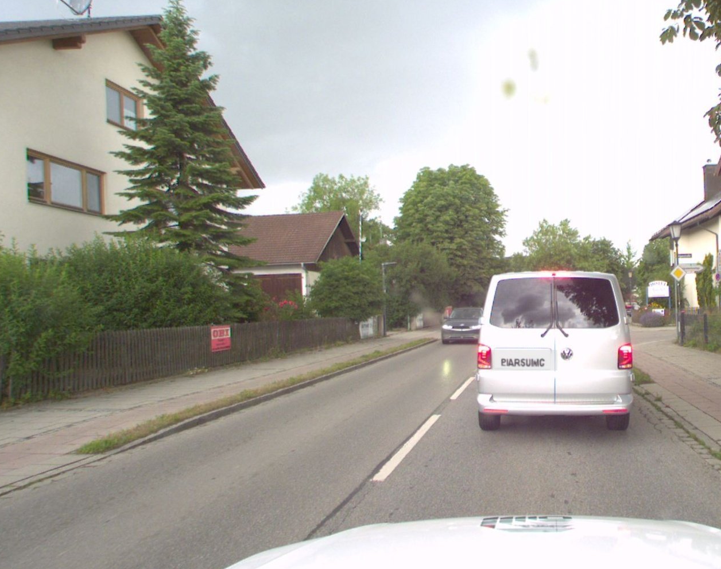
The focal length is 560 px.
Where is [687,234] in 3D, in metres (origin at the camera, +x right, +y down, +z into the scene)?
(24.66, -3.93, 37.59)

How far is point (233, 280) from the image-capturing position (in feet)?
55.0

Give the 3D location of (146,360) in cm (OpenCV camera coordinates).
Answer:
(-399, 152, 1271)

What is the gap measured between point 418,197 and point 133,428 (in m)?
44.0

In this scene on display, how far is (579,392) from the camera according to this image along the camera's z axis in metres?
5.70

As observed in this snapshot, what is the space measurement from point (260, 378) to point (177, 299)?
9.90 feet

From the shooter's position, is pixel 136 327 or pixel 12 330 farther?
pixel 136 327

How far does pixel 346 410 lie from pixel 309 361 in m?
8.35

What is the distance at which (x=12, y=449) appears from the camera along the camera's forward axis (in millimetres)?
7526

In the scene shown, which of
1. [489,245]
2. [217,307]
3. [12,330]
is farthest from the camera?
[489,245]

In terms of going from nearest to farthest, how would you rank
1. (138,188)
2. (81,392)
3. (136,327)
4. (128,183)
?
(81,392) → (136,327) → (138,188) → (128,183)

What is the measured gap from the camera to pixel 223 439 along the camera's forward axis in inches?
289

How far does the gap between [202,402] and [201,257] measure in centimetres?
741

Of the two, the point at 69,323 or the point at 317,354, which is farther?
the point at 317,354

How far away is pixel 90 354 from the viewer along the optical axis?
35.8ft

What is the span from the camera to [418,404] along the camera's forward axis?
882 cm

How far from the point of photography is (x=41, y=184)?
17511mm

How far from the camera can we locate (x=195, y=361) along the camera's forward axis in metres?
14.2

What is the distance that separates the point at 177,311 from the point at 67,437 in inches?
265

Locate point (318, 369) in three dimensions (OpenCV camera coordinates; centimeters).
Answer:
(-84, 202, 1417)

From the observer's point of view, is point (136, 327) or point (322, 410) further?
point (136, 327)

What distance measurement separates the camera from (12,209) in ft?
52.8

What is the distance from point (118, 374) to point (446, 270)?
32764 mm
